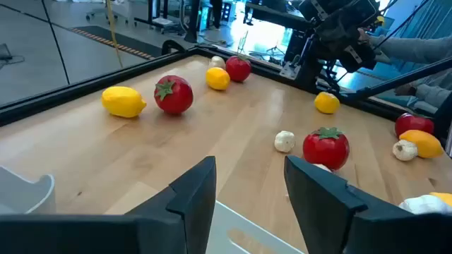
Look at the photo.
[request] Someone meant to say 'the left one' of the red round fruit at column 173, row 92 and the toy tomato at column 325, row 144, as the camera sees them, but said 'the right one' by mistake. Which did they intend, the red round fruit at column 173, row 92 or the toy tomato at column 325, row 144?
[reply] the red round fruit
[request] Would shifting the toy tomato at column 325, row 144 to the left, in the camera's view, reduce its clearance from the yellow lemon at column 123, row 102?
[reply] yes
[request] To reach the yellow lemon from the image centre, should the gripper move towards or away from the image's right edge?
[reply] away from
